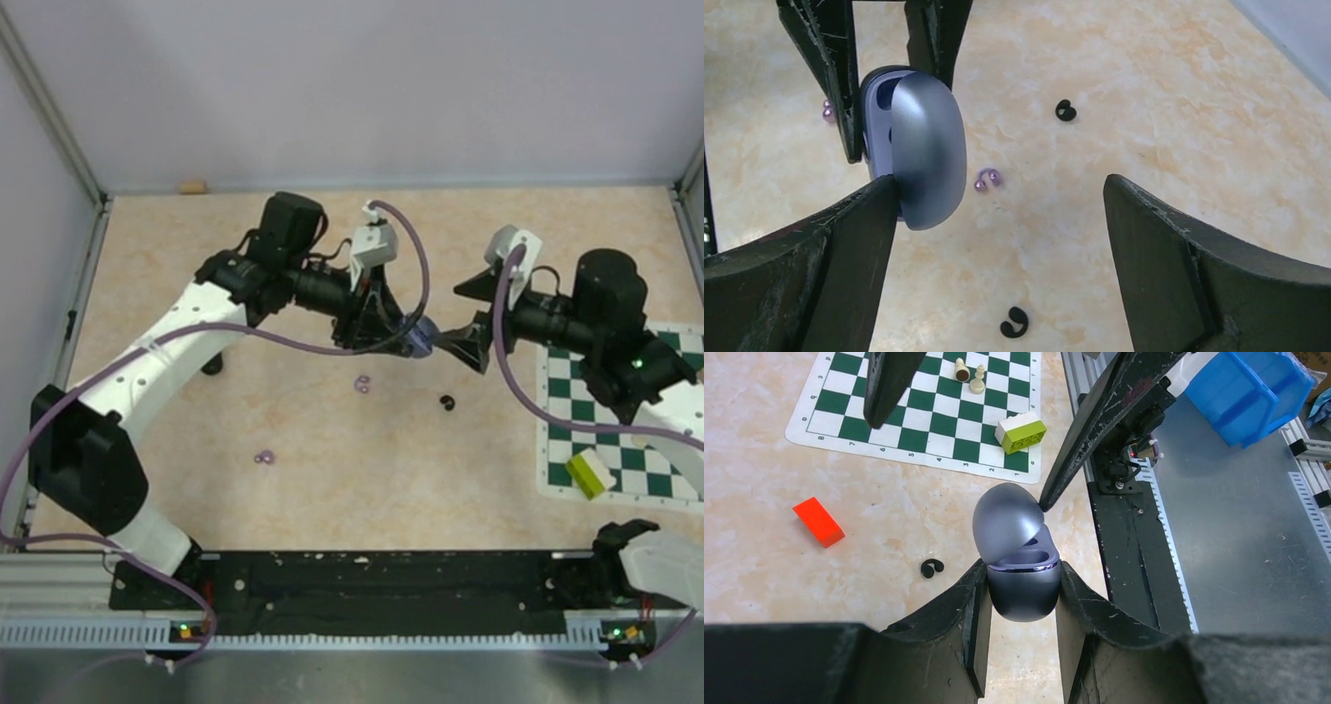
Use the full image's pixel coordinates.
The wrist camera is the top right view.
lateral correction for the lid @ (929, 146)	left
